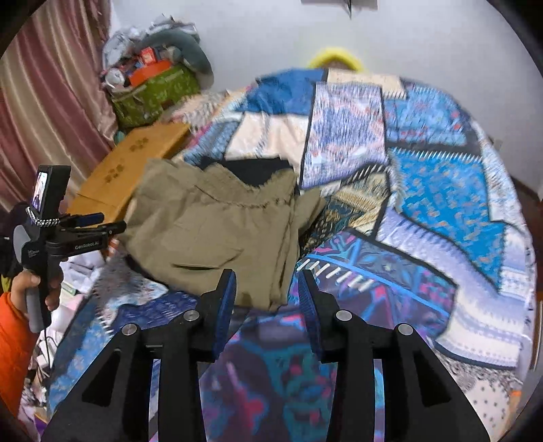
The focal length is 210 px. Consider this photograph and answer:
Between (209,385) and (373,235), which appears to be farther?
(373,235)

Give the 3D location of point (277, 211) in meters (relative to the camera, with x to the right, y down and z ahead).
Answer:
(0.014, -0.016, 0.250)

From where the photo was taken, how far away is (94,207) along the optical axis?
46.1 cm

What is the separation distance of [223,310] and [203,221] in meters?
0.202

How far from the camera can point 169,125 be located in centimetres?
64.1

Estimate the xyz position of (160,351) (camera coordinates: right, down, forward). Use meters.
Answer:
(-0.039, 0.047, 0.061)

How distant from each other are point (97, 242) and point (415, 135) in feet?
1.964

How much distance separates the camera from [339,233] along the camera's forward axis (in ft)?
0.661

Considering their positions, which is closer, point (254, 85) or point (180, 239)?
point (180, 239)

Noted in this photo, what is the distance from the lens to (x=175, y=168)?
363 mm

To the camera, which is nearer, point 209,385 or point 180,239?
point 209,385

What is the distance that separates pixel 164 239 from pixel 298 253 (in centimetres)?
18.9

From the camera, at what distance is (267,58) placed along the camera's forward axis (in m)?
1.039

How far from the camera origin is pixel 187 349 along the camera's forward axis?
0.056 meters

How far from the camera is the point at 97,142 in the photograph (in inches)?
42.59

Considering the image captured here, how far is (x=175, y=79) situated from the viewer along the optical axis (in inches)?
42.68

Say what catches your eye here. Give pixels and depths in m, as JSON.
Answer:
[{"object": "black garment", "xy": [258, 170], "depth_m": 0.396}, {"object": "patchwork bedspread", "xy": [424, 190], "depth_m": 0.222}]

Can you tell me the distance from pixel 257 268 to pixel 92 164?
159.9 cm
